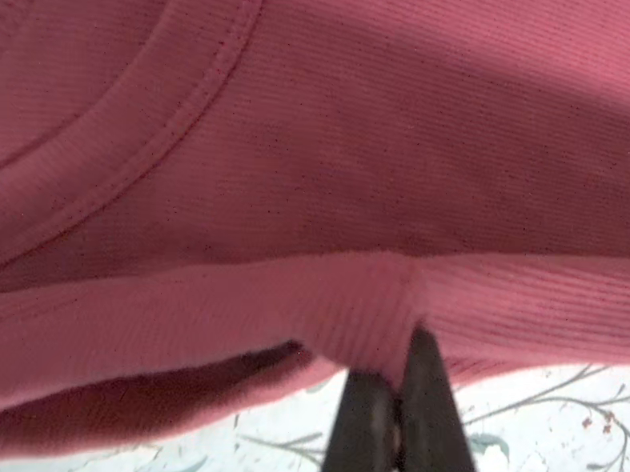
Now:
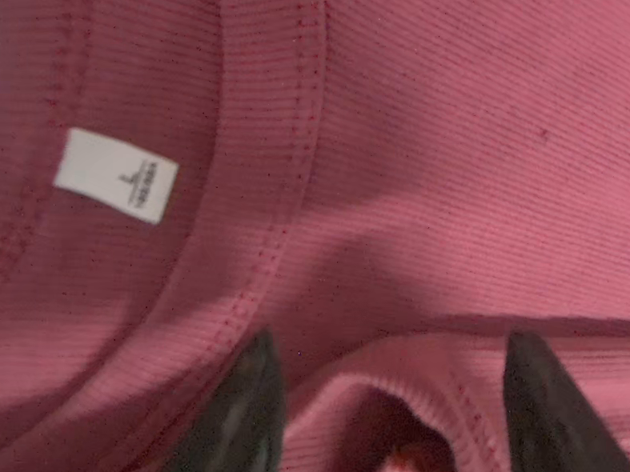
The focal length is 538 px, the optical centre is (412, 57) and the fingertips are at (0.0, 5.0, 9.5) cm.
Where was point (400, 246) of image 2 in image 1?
out of view
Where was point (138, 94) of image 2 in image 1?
out of view
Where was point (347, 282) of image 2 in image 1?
[324, 16]
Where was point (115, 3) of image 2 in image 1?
out of view
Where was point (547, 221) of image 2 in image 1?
out of view
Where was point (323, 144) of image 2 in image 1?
out of view
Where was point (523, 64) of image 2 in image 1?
out of view
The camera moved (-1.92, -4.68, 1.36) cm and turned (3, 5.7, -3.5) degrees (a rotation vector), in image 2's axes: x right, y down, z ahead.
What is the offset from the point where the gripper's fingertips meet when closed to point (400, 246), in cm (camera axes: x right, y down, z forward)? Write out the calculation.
Match in image 1: out of view, so can't triangulate
Depth ≈ 11.3 cm
Right of the camera ≈ -0.2 cm
Down from the camera ≈ 3.7 cm
Offset = (right, down, depth) − fingertips = (-0.2, 3.7, 11.3) − (0.0, 5.0, 9.5) = (-0.2, -1.3, 1.8) cm
Would closing now pinch that exact spot? no
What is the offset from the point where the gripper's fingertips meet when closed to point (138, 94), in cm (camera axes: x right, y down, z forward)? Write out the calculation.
Match in image 1: out of view, so can't triangulate
Depth ≈ 9.2 cm
Right of the camera = (x − centre x) × depth / focal length = (138 − 412) × 9.2 / 538 = -4.7 cm
Down from the camera = (y − centre y) × depth / focal length = (94 − 57) × 9.2 / 538 = 0.6 cm
Offset = (right, down, depth) − fingertips = (-4.7, 0.6, 9.2) − (0.0, 5.0, 9.5) = (-4.7, -4.4, -0.3) cm
Would closing now pinch that exact spot? no
